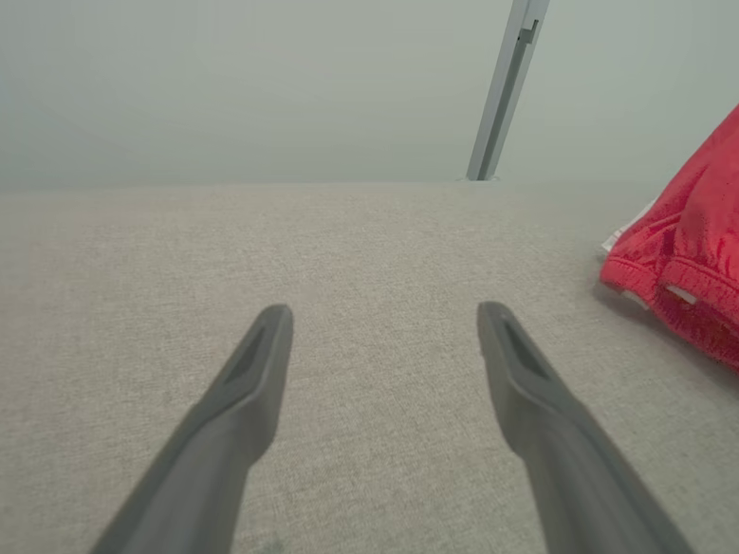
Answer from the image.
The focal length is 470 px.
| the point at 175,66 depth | 60.7 cm |
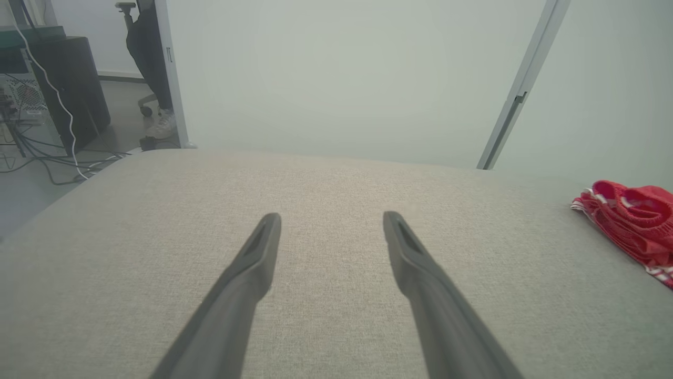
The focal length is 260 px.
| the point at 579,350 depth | 23.4 cm |
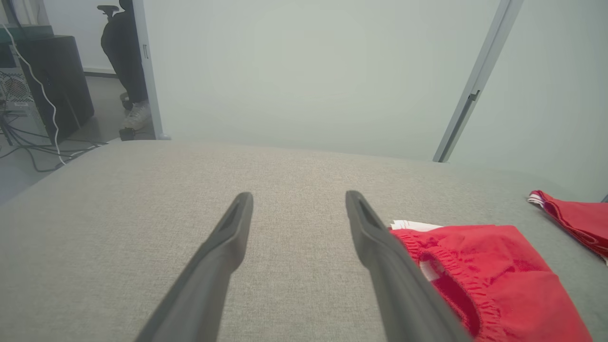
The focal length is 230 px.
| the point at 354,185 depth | 38.0 cm |
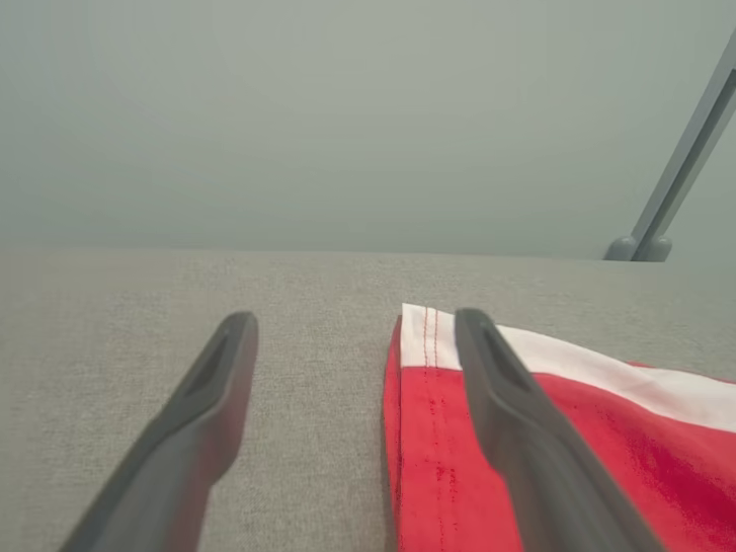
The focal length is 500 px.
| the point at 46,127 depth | 44.8 cm |
